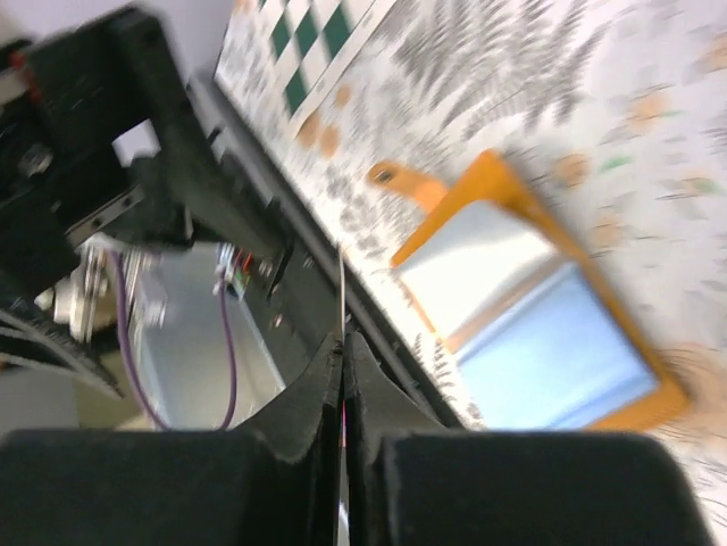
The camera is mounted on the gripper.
**What's the front-to-back distance from the spot at (460, 445) to the spot at (122, 102), relative to the camera? (Unit: cm) Use a full sentence.**
Along the optical axis, the spot at (122, 102) is offset behind the spot at (460, 445) by 19.0 cm.

**What distance is the spot at (445, 29) from the camera at? (Unit: cm) Use a full sentence.**
The depth of the spot at (445, 29) is 32.2 cm.

**Are the camera and the spot at (310, 400) separated by more than 19 cm? Yes or no?**
No

